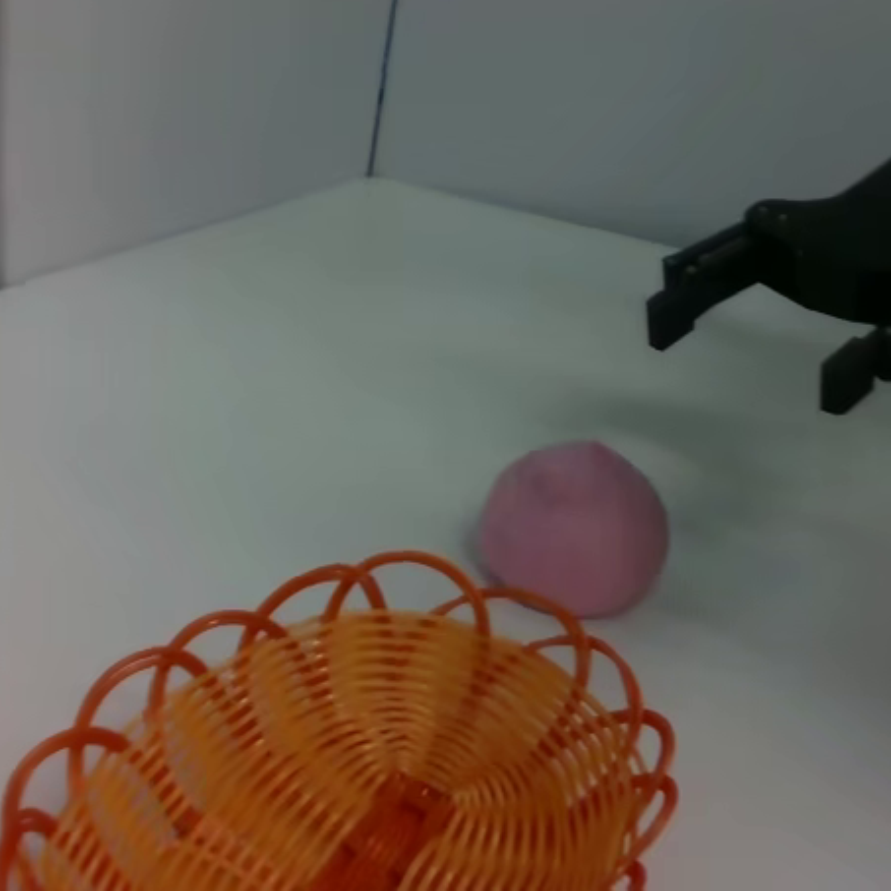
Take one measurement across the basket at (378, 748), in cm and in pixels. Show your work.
Actual size ≈ 13.8 cm
Edge pixels: (75, 721), (665, 721)
Size in the image = 665 − 75 = 590 px
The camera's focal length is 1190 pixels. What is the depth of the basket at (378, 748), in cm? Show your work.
Distance from the camera = focal length × actual size ÷ size in the image = 1190 × 13.8 ÷ 590 = 27.8 cm
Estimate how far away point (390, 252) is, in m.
0.728
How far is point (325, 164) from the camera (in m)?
0.811
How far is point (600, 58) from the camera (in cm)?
78.8
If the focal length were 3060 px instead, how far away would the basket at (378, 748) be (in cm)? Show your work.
Distance from the camera = focal length × actual size ÷ size in the image = 3060 × 13.8 ÷ 590 = 71.6 cm
